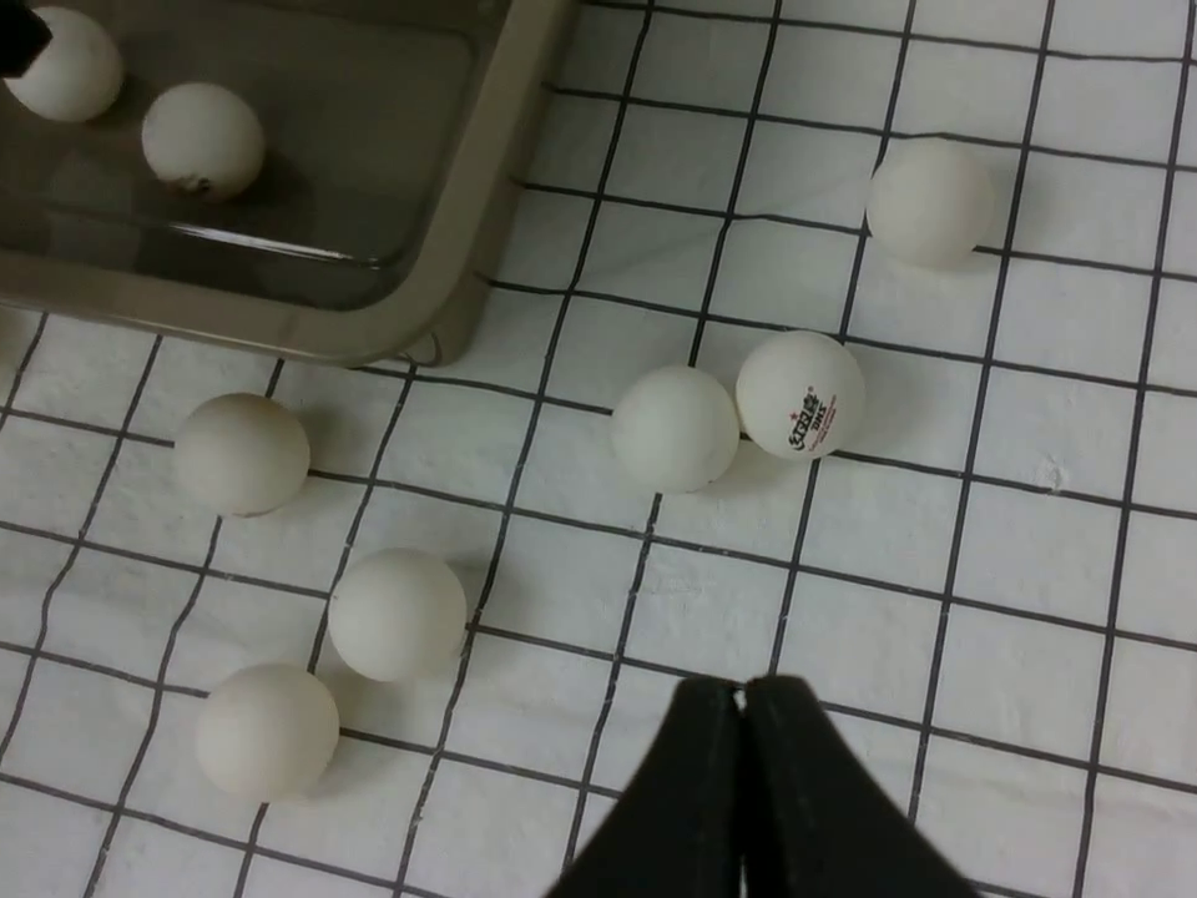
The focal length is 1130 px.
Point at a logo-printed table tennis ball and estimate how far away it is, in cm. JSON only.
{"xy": [802, 382], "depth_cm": 33.1}
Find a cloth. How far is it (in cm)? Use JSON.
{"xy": [1106, 588], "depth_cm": 34.0}
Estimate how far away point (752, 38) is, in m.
0.41
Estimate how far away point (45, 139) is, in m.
0.43
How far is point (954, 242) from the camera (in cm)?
36.2
